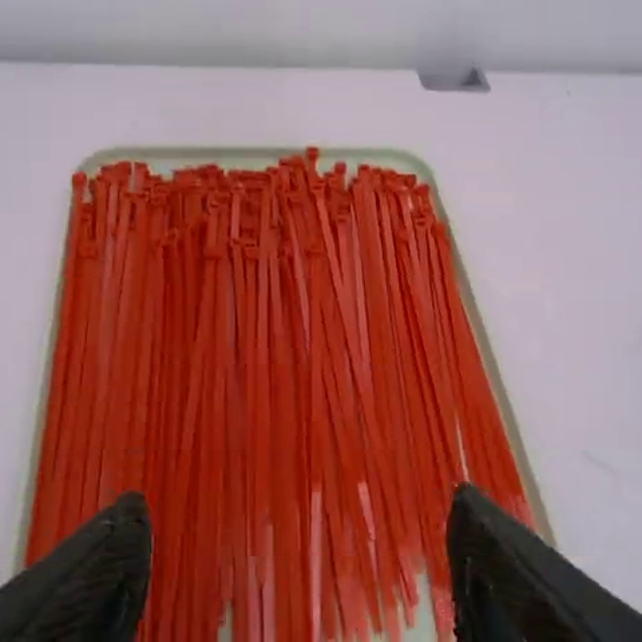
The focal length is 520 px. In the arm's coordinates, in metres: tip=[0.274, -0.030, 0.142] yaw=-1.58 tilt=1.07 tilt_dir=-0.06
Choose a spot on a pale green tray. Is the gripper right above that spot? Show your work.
Pale green tray: pixel (468, 294)
Going straight down, the gripper lands at: (268, 619)
Offset right in the picture: about 0.127 m
Offset up in the picture: about 0.188 m
Picture right, in the arm's axes = (cos(yaw), sin(yaw)) = (cos(-1.58), sin(-1.58)) = (-0.009, -1.000)
Picture up, in the arm's axes = (-sin(yaw), cos(yaw)) = (1.000, -0.009)
Move = offset right * picture right + offset up * picture up = 0.127 * (-0.009, -1.000) + 0.188 * (1.000, -0.009) = (0.187, -0.129) m
Goal = tip + move = (0.274, -0.030) + (0.187, -0.129) = (0.461, -0.159) m
Distance to move = sqrt(0.187^2 + (-0.129)^2) = 0.227 m
Lined up (within 0.02 m)? 0.227 >= 0.02, so no
